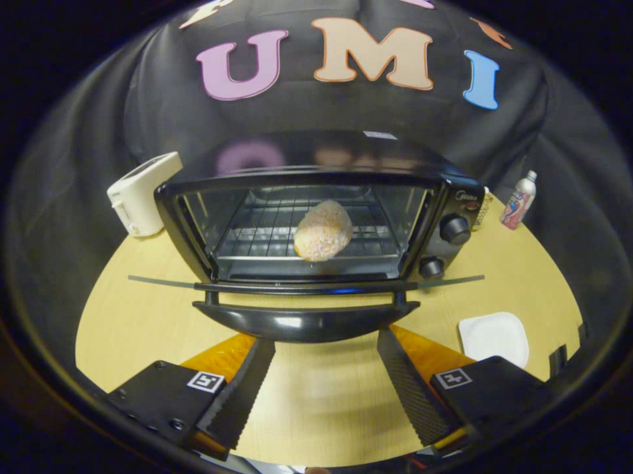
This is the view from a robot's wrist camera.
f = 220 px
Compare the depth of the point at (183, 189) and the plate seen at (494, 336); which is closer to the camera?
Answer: point at (183, 189)
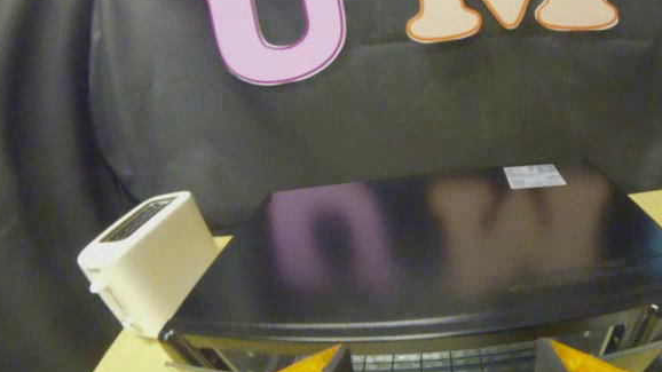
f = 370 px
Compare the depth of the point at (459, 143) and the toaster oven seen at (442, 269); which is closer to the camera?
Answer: toaster oven seen at (442, 269)
